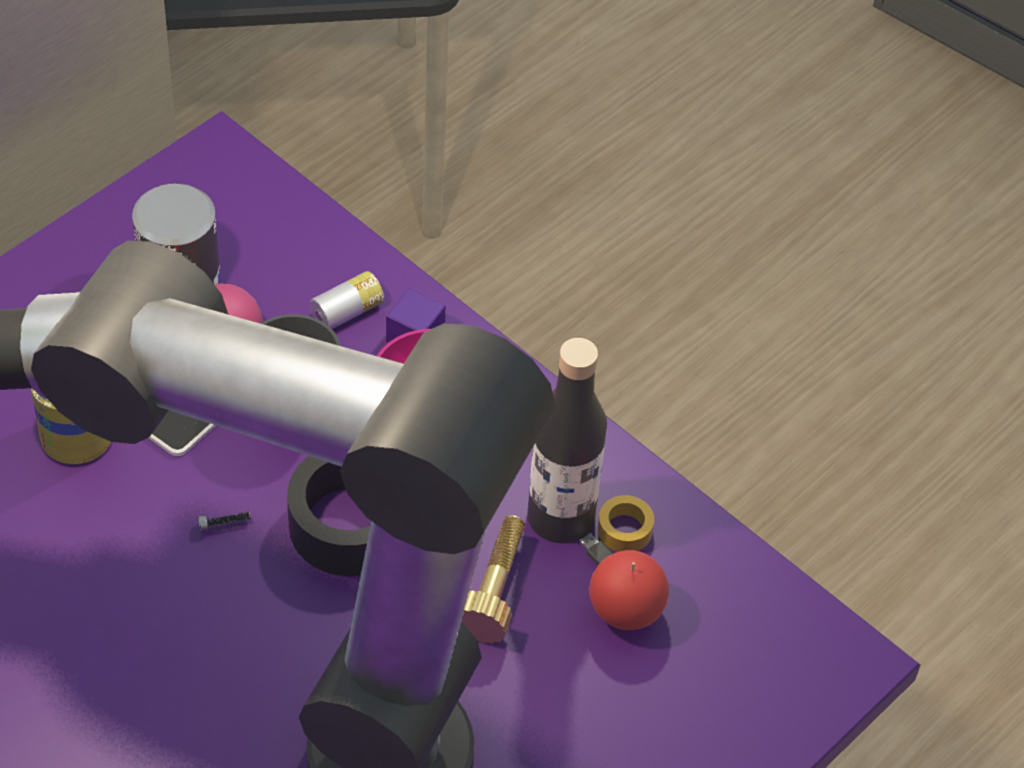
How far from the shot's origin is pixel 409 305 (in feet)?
7.22

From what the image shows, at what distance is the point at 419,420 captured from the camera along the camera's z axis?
1.52m

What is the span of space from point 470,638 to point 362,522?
0.883 ft

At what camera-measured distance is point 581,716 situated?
78.40 inches

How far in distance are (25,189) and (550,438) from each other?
0.70m

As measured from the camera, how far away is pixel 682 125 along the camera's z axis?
11.622 ft

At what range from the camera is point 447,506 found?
60.26 inches

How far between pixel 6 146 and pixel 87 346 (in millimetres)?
674

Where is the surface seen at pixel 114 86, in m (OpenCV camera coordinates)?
(-0.397, -0.297, 2.397)

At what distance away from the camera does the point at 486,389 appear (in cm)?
154.3

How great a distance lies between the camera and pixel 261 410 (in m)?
1.64

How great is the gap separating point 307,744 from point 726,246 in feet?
5.32

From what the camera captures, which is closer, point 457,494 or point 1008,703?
point 457,494

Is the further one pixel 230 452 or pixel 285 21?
pixel 285 21

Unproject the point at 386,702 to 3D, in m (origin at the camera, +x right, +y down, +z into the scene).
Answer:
(-0.094, 0.238, 1.799)

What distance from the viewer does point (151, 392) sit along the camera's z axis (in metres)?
1.72

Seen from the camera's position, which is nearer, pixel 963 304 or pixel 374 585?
pixel 374 585
